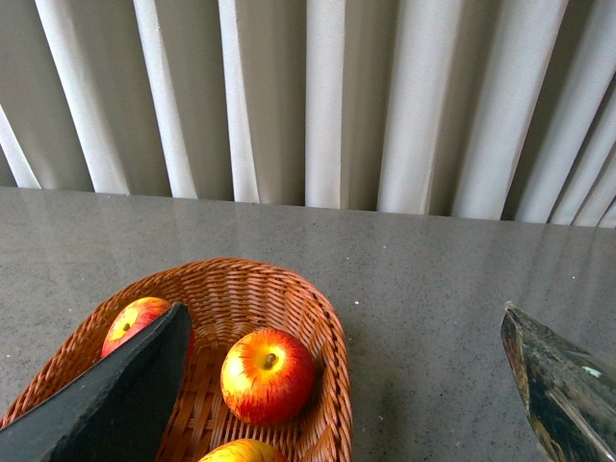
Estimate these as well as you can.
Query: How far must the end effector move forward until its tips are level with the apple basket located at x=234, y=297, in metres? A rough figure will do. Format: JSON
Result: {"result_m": 0.25}
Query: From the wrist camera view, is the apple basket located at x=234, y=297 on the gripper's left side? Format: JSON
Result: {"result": true}
